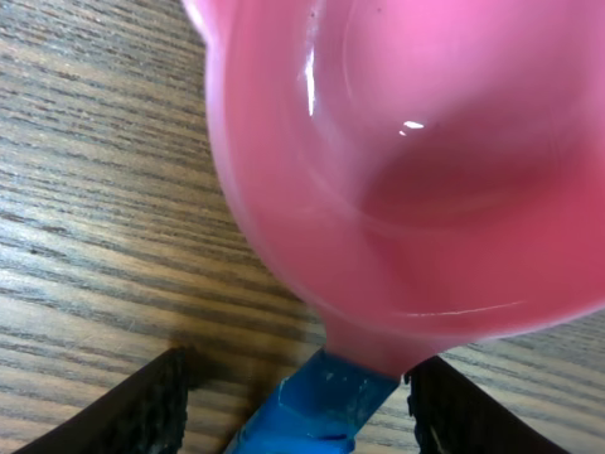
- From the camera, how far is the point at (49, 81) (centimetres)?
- 6.8 cm or so.
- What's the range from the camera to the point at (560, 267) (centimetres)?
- Roughly 6.4 cm.
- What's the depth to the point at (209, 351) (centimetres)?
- About 9.6 cm.
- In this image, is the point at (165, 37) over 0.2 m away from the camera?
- No.
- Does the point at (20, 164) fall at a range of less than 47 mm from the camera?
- No.
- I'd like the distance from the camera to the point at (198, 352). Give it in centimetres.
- Maybe 9.5 cm.
